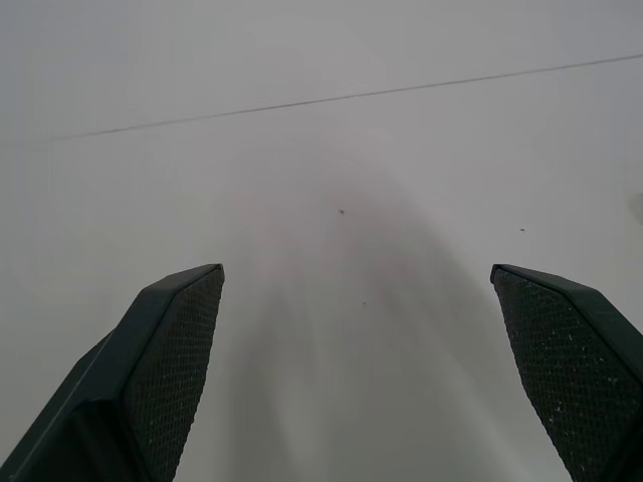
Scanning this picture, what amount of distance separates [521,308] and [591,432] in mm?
30

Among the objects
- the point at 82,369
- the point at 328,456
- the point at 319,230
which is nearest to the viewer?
the point at 82,369

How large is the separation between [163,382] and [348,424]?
71 millimetres

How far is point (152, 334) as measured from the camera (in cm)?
6.4

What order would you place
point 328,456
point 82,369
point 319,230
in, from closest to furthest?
point 82,369
point 328,456
point 319,230

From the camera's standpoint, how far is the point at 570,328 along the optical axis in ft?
0.232

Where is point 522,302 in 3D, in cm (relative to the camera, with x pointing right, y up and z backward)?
(4.5, -1.3, -8.9)

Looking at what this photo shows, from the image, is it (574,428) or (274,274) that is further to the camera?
(274,274)

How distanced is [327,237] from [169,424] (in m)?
0.106

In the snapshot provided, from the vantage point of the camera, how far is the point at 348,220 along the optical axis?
169mm

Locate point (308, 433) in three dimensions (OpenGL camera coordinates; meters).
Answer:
(-0.004, -0.056, -0.117)

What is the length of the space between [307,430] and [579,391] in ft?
0.250

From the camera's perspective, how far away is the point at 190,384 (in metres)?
0.078

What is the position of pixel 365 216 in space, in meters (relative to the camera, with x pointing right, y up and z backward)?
(0.019, 0.012, -0.170)

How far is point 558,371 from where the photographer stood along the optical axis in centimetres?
7.4

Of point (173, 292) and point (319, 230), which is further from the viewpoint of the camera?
point (319, 230)

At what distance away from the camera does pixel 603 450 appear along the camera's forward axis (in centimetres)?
6.1

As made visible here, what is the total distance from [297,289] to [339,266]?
0.062 feet

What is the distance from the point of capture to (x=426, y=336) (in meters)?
0.135

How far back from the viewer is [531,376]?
3.27 inches

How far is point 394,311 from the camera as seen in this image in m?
0.142

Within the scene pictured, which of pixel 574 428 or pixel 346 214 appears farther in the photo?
pixel 346 214
